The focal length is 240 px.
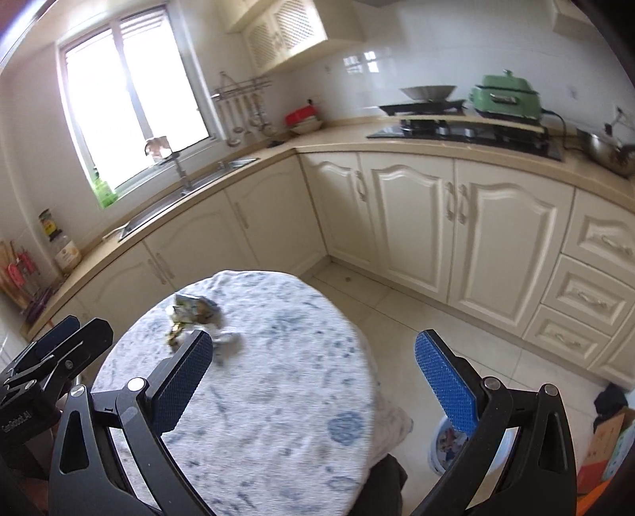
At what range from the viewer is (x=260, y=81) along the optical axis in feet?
4.529

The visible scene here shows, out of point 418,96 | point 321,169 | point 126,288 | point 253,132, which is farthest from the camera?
point 253,132

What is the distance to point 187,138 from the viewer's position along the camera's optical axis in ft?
4.473

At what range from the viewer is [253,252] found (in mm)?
1196

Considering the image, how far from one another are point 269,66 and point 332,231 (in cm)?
119.1

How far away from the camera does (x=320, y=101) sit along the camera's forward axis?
150.2cm

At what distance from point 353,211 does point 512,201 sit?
2.388 feet

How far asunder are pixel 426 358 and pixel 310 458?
7.56 inches

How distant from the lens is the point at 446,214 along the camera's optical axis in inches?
29.67

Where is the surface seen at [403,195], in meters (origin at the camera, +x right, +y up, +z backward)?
(0.342, 0.246, -0.858)

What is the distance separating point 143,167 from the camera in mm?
1234

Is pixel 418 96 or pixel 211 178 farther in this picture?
pixel 211 178

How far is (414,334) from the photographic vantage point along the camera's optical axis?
39.81 inches

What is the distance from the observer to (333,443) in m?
0.199

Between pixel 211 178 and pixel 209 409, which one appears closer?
pixel 209 409

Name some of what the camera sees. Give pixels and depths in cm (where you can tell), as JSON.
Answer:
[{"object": "orange bag", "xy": [590, 504]}, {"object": "cardboard box", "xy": [607, 441]}, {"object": "blue trash bin", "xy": [441, 444], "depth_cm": 54.6}]

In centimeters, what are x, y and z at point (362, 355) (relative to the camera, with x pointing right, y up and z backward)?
(6.1, -11.5, -28.0)

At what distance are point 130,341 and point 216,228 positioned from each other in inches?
27.64
